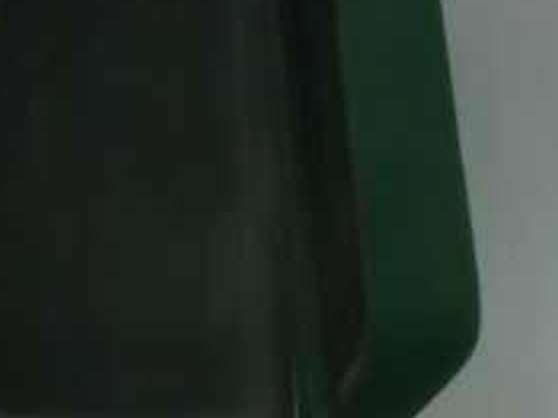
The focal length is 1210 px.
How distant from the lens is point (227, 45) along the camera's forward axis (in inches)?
10.73

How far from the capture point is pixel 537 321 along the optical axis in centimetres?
29.7

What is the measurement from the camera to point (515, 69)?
12.75 inches

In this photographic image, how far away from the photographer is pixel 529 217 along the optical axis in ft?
1.010

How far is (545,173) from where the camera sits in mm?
315

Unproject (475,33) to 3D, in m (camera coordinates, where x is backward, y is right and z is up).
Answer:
(-0.322, 0.051, 0.046)

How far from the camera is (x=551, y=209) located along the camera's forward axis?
312mm

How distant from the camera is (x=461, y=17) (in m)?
0.322

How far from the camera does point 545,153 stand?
0.318m

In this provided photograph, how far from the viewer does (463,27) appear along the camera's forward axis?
0.321 m
